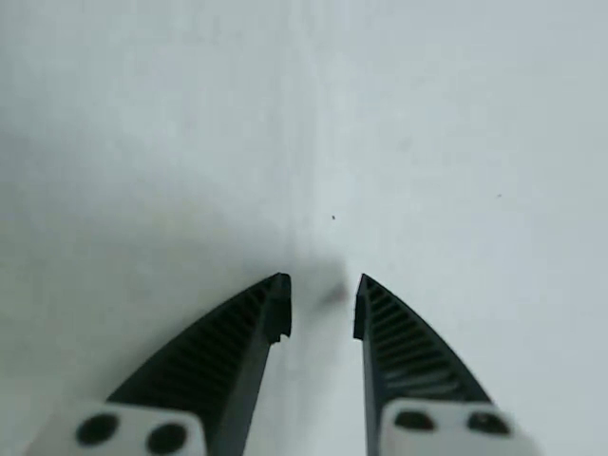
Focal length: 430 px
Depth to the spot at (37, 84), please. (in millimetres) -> about 106 mm
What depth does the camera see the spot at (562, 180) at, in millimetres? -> about 147 mm
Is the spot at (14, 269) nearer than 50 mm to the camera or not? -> no
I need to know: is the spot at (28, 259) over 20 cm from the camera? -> no
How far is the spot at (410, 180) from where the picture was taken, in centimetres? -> about 13.3 cm
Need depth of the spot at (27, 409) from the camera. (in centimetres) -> about 11.2 cm
